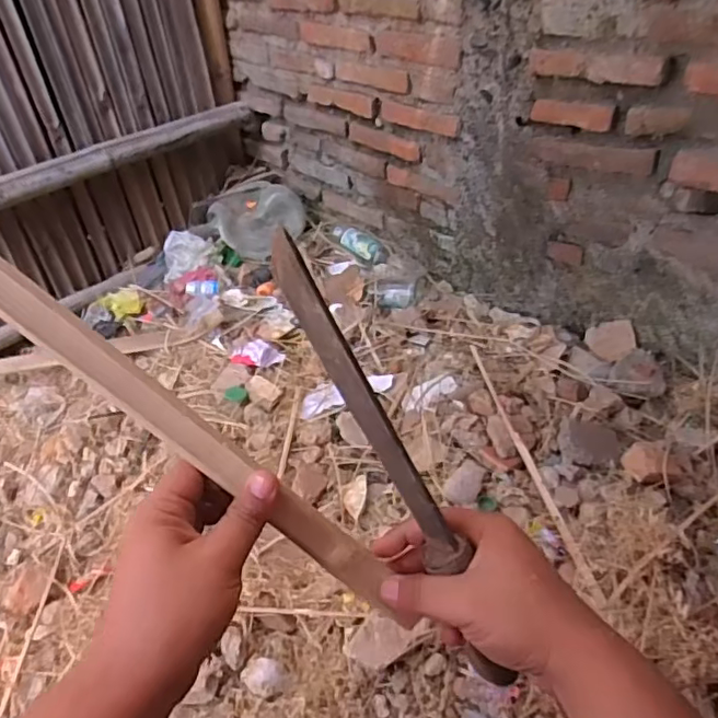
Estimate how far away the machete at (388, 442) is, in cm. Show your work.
Opposite edges: (281, 228), (512, 685)
Physical size ≈ 30.4 cm
Size in pixels = √((512 - 281)² + (685 - 228)²) = 512 px
Focal length ≈ 620 px
Depth = focal length · physical size / size in pixels = 620 · 30.4 / 512 = 36.8 cm
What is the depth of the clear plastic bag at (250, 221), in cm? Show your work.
Opposite edges: (223, 241), (294, 191)
Physical size ≈ 22.3 cm
Size in pixels = √((294 - 223)² + (241 - 191)²) = 87 px
Depth = focal length · physical size / size in pixels = 620 · 22.3 / 87 = 158.9 cm
